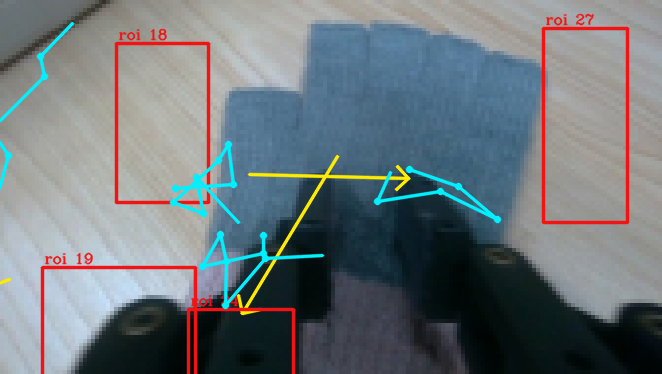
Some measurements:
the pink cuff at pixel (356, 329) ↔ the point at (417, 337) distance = 0.7 inches.
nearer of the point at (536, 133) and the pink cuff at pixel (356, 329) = The pink cuff at pixel (356, 329).
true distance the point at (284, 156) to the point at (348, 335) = 2.3 inches.
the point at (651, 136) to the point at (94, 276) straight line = 8.1 inches.
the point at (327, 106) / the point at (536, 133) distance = 3.1 inches.
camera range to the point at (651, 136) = 4.9 inches.
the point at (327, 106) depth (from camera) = 4.6 inches.
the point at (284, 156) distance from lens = 4.2 inches.
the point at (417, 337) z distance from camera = 4.0 inches.
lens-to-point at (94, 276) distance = 4.5 inches.
